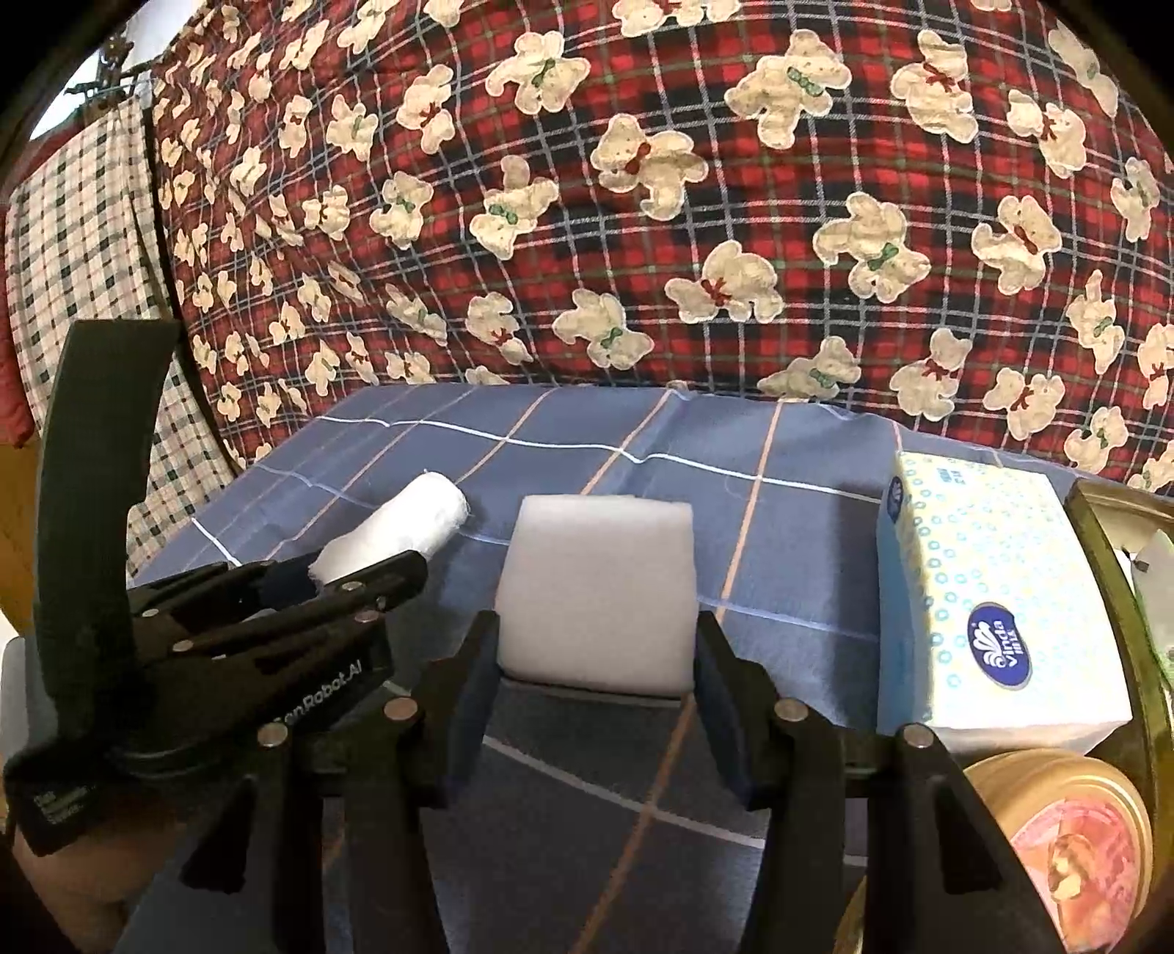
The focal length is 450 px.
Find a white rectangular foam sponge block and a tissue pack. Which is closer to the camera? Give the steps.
White rectangular foam sponge block: at (596, 591), depth ≈ 11.6 cm
Tissue pack: at (955, 654), depth ≈ 8.8 cm
Compare the depths: 8.8 < 11.6
Closer: tissue pack
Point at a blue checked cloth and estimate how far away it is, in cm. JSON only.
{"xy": [596, 829], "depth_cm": 11.5}
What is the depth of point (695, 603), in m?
0.113
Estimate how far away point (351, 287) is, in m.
0.384
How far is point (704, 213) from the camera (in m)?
0.227
